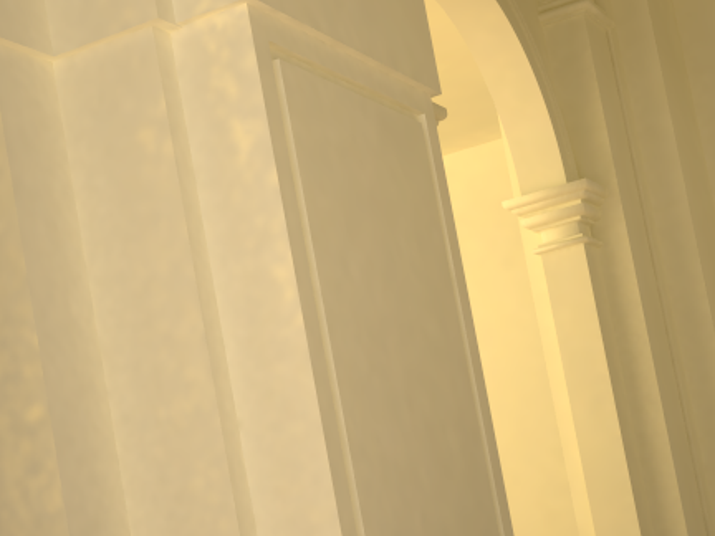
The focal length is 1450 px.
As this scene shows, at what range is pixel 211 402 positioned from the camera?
461cm

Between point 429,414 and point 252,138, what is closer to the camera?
point 252,138

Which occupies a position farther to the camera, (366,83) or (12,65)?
(366,83)

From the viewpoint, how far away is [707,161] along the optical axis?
12.7m

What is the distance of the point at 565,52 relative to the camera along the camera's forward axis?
11.5m

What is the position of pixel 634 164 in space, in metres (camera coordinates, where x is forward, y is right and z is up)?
(11.73, 2.25, 0.84)

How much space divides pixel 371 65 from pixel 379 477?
165 cm

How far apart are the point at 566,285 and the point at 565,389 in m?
0.87

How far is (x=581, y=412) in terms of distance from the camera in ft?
35.3

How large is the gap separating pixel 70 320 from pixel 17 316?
184 millimetres

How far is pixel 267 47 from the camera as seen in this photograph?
15.9ft

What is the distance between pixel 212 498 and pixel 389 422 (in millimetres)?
708

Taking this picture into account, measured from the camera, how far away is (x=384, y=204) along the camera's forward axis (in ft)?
17.6

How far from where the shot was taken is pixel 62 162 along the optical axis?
194 inches

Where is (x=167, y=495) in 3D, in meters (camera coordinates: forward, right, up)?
(4.65, -0.60, -0.73)

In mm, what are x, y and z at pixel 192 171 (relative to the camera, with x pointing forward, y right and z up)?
(4832, -528, 307)

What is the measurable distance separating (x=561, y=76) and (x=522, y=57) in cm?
81

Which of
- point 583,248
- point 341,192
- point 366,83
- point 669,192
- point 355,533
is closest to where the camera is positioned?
point 355,533

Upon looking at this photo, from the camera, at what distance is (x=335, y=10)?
5313 mm

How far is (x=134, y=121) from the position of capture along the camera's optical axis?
4.84 meters

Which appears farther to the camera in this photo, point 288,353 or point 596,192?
point 596,192

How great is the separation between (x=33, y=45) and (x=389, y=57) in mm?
1393

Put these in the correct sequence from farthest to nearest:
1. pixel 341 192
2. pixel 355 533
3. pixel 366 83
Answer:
pixel 366 83 > pixel 341 192 > pixel 355 533
